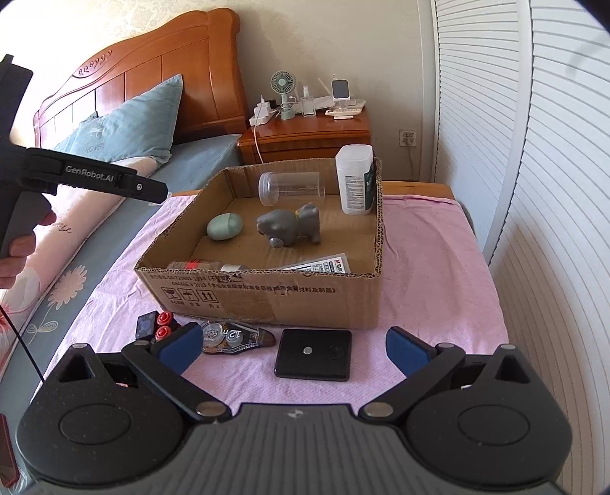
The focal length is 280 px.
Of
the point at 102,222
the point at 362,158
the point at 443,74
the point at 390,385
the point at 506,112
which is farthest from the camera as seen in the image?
the point at 443,74

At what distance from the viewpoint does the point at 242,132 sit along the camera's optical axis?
1.10m

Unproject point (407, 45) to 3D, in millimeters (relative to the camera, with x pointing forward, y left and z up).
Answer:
(891, -481, 936)

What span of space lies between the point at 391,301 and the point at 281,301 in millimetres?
119

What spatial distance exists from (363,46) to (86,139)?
1326 mm

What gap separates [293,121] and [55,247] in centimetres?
94.0

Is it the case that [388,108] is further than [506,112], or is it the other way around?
[388,108]

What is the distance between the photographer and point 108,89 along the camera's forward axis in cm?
106.0

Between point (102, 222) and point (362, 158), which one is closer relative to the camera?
point (362, 158)

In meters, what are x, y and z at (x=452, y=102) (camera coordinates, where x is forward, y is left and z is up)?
(0.828, -0.590, 0.598)

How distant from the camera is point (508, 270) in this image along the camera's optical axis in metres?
0.51

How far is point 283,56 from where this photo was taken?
102.4 cm

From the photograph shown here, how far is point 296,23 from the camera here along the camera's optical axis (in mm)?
909

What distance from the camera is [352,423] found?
50 millimetres

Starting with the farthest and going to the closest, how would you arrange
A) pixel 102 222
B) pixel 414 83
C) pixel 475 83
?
pixel 414 83 → pixel 102 222 → pixel 475 83

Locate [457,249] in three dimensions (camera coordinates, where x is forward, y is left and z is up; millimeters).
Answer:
(319, -205, 15)

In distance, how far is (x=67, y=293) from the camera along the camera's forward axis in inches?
20.47

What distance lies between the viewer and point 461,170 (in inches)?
34.08

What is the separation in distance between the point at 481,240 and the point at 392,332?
79.9 cm

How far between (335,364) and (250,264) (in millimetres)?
163

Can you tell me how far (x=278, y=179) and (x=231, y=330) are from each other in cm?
23.1

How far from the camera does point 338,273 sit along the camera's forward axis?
0.22m

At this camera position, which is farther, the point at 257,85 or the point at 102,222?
the point at 257,85
